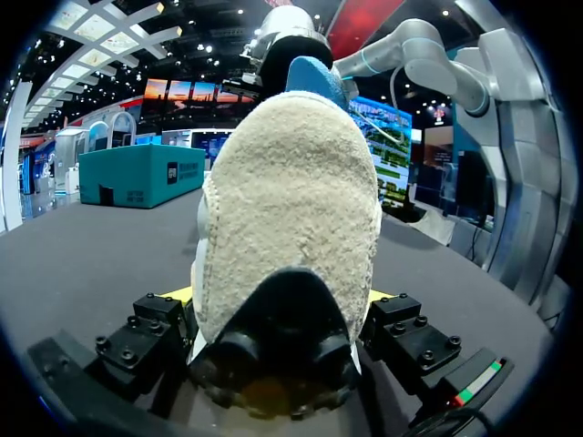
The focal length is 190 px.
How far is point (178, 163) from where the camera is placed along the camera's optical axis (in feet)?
1.470

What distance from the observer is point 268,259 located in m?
0.055

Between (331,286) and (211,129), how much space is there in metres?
5.722

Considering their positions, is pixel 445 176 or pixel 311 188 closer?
pixel 311 188

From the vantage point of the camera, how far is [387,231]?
0.345 m

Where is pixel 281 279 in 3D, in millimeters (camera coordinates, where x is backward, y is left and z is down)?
(-52, 1, 17)

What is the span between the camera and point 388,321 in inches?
2.42

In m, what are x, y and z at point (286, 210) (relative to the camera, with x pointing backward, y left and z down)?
(-0.057, 0.000, -0.002)

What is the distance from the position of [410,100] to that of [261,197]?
6.268 metres

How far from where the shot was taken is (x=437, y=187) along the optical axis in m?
3.546

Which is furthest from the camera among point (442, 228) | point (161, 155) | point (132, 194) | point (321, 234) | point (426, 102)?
point (426, 102)

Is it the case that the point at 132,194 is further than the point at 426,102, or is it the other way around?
the point at 426,102

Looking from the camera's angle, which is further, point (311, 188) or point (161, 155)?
point (161, 155)

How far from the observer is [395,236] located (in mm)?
320

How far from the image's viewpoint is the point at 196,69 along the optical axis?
398.2 centimetres

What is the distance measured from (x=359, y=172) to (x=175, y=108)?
618.3 centimetres

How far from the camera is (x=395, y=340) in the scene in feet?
0.161

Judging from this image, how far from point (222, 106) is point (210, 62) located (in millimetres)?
1605

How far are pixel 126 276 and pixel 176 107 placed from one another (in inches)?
239.35

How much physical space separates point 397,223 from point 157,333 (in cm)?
49.0

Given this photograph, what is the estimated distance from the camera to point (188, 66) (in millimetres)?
3864

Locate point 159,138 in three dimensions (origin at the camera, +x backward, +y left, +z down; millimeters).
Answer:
(-4432, 3688, -2323)

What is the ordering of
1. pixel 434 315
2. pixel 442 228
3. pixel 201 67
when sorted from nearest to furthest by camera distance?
1. pixel 434 315
2. pixel 442 228
3. pixel 201 67
